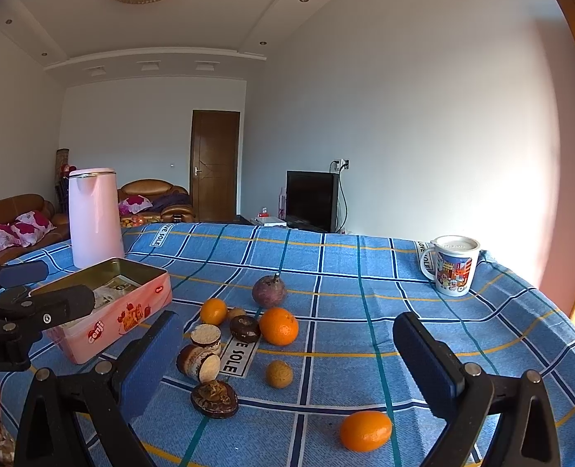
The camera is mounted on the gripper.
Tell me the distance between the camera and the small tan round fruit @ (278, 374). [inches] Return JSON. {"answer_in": 8.1}
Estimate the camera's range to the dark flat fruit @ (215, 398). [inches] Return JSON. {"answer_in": 6.6}
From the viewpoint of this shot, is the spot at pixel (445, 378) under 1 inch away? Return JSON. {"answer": false}
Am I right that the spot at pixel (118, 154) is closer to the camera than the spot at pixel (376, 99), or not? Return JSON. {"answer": false}
